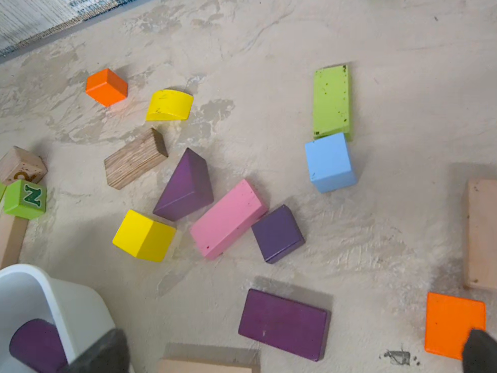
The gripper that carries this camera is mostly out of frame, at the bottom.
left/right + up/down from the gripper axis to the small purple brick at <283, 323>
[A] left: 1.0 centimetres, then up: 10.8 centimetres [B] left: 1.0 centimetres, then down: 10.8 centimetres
B
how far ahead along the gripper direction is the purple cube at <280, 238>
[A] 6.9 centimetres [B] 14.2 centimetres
B
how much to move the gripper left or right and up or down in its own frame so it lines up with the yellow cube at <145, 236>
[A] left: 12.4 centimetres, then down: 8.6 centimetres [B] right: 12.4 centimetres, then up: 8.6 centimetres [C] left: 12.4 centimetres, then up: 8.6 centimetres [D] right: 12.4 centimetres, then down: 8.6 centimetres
A
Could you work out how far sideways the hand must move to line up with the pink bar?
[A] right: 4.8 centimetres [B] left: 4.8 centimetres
B
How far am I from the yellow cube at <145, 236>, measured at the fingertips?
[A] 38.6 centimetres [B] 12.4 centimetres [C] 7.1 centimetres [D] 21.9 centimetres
D
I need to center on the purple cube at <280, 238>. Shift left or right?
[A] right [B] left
B
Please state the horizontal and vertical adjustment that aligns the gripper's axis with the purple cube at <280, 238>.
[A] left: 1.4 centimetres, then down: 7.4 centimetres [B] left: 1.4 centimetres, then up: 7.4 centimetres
A
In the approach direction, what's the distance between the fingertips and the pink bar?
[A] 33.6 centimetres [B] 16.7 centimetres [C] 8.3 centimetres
B
